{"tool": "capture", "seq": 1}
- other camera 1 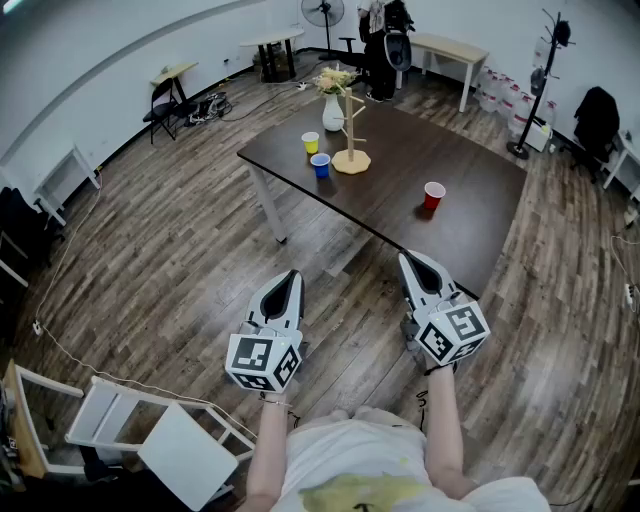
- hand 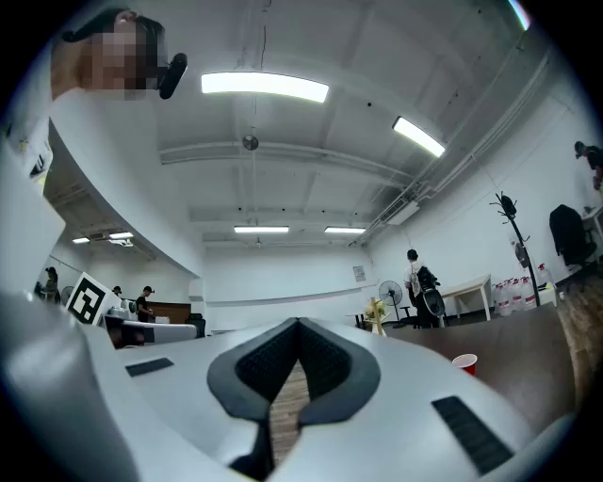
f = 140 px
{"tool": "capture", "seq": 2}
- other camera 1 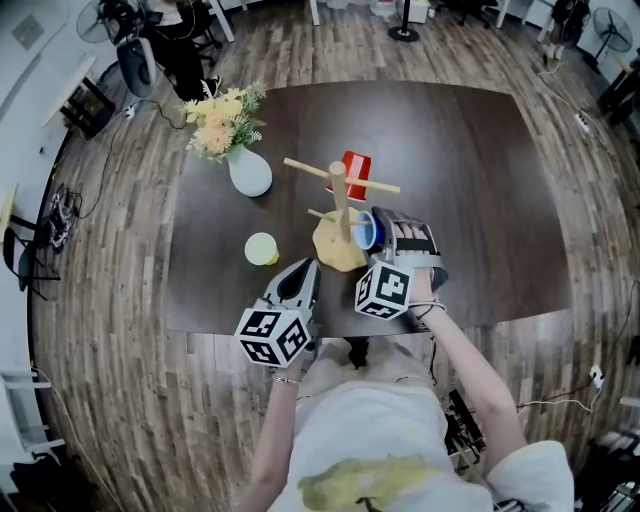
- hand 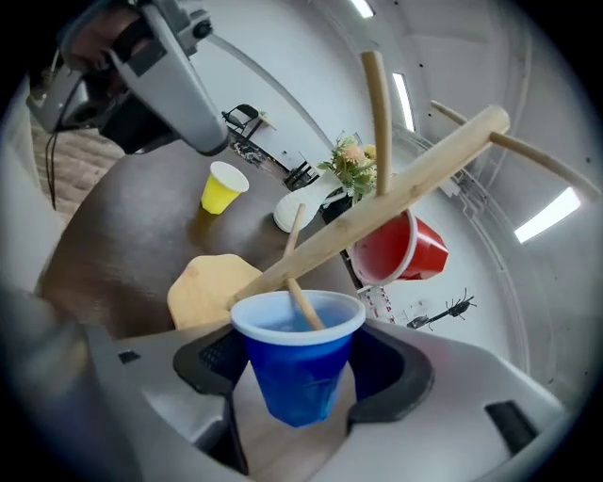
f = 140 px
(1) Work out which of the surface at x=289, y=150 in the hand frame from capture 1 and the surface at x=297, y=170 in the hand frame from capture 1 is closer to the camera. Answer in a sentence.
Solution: That's the surface at x=289, y=150 in the hand frame from capture 1.
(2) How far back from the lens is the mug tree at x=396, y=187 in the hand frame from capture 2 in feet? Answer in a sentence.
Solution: It's roughly 0.2 feet from the lens.
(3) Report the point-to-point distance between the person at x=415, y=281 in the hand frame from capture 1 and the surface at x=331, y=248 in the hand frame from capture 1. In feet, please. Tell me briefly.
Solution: 10.1 feet or so.
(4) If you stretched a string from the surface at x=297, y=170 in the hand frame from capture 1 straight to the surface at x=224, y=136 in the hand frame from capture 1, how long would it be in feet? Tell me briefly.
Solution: approx 4.5 feet
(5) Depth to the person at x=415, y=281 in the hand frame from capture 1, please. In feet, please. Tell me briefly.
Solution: Roughly 6.2 feet.
